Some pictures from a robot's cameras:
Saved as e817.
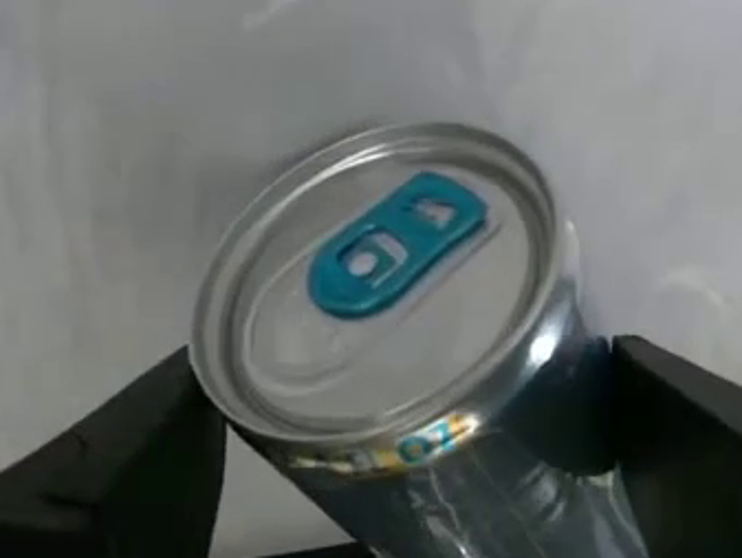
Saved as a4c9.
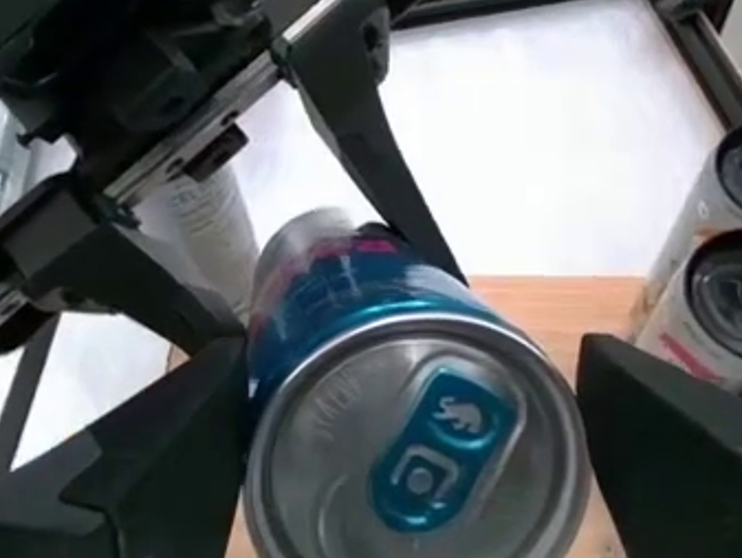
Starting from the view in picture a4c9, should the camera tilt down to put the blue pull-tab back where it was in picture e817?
yes
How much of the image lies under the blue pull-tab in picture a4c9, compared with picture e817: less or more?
less
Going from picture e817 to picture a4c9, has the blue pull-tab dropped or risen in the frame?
dropped
